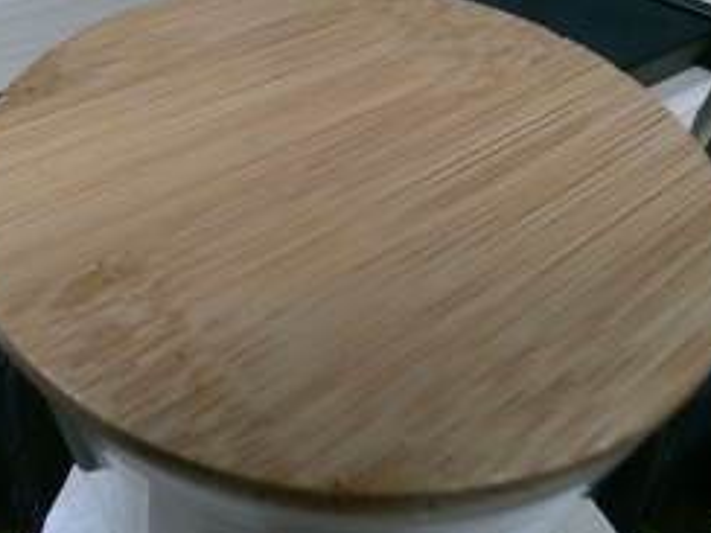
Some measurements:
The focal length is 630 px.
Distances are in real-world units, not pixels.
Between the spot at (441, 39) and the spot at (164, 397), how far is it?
Around 1.9 in.

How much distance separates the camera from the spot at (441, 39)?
It's about 2.7 in away.

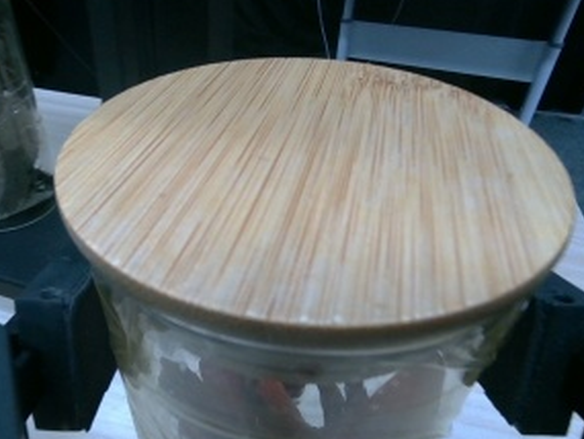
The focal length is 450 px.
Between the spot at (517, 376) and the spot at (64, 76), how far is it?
Around 77.4 in.

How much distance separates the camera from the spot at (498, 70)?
It's about 70.8 in away.

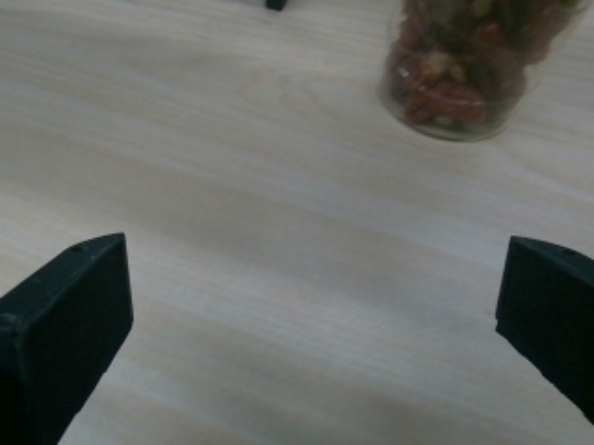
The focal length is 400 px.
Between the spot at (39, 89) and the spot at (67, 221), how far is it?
Around 3.2 in.

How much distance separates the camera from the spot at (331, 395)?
It's about 4.8 in away.

